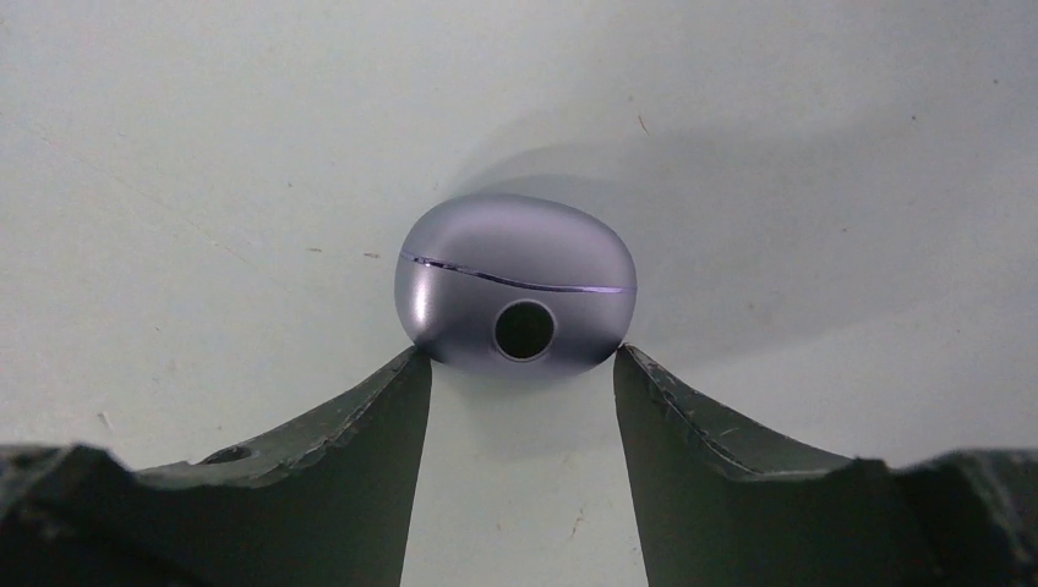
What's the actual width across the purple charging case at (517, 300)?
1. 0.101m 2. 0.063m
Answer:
2.
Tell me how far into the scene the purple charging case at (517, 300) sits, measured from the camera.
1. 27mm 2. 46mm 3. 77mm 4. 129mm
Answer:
4.
